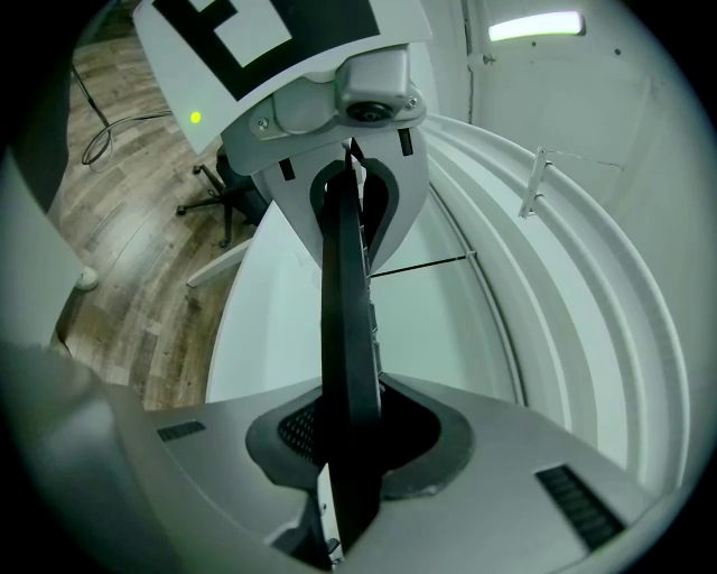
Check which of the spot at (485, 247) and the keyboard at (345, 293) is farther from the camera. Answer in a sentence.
Between the spot at (485, 247) and the keyboard at (345, 293), the one lying at greater depth is the spot at (485, 247).
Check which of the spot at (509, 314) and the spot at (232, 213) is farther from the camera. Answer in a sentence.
Between the spot at (509, 314) and the spot at (232, 213), the one lying at greater depth is the spot at (232, 213).
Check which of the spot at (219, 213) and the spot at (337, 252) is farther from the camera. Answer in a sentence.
Between the spot at (219, 213) and the spot at (337, 252), the one lying at greater depth is the spot at (219, 213).
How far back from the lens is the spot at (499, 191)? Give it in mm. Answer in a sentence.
The spot at (499, 191) has a depth from the camera of 1007 millimeters.
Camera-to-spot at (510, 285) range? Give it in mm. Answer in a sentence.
The spot at (510, 285) appears at a camera distance of 897 millimeters.
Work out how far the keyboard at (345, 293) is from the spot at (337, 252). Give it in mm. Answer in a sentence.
The straight-line distance between the keyboard at (345, 293) and the spot at (337, 252) is 27 millimeters.
